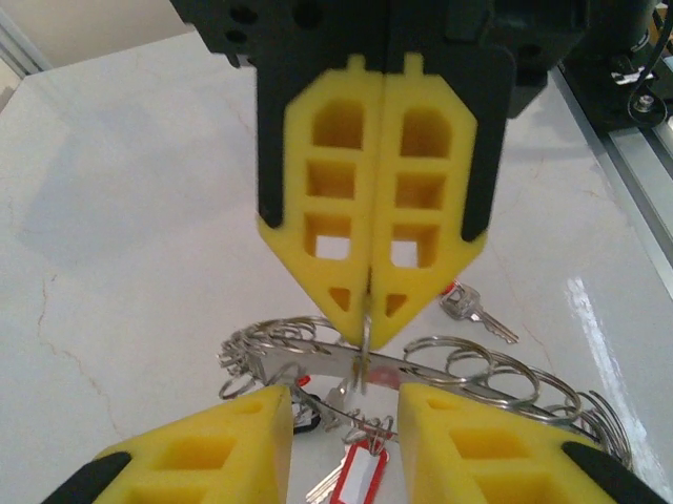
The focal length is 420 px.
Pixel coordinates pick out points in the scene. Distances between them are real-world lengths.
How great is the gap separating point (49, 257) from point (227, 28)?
0.39 metres

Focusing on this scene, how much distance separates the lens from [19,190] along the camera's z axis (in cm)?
47.5

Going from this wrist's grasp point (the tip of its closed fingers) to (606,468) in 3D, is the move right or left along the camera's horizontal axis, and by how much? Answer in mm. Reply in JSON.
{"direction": "right", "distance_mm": 36}

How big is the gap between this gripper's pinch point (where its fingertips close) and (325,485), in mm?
173

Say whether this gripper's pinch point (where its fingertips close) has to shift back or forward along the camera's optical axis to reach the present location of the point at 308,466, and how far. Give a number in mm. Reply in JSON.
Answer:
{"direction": "forward", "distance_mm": 149}

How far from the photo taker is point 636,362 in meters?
0.23

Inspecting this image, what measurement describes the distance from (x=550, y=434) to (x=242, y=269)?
29.1cm

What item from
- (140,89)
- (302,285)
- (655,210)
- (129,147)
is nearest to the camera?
(302,285)

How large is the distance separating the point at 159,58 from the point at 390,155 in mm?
606

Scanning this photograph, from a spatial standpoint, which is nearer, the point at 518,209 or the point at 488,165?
the point at 488,165

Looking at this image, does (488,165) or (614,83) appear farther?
(614,83)

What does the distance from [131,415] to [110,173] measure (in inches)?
10.98

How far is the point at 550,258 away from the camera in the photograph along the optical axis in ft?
0.91

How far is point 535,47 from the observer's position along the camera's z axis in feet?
0.35

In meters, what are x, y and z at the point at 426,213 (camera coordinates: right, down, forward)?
(0.019, -0.008, 0.090)

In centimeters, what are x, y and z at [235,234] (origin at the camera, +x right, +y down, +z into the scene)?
(-8.8, -1.4, 35.8)

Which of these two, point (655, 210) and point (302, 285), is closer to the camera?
point (302, 285)

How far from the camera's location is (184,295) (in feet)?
1.10

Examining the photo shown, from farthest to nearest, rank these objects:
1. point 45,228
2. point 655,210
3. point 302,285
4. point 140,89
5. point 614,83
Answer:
point 140,89 → point 45,228 → point 614,83 → point 655,210 → point 302,285

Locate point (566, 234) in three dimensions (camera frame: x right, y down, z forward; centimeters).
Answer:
(15.9, -1.2, 28.5)

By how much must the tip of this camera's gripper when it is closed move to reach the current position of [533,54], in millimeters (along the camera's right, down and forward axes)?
(51, -88, 17)

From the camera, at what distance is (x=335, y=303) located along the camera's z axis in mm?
96

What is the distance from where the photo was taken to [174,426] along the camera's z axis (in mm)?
73

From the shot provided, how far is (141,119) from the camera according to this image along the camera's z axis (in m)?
0.50

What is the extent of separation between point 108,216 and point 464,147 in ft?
1.35

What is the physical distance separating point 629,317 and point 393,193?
233 millimetres

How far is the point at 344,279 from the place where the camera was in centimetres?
9.5
